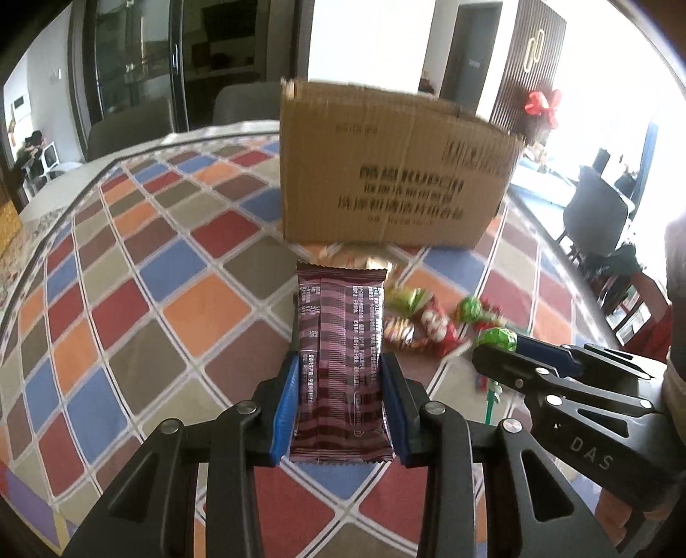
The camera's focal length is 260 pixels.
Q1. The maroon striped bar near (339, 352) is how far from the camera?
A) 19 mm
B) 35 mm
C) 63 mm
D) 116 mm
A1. D

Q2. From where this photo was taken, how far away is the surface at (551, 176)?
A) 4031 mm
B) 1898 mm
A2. B

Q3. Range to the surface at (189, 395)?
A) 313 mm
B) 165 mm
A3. B

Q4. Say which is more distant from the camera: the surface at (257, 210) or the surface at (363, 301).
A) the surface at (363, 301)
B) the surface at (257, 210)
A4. B

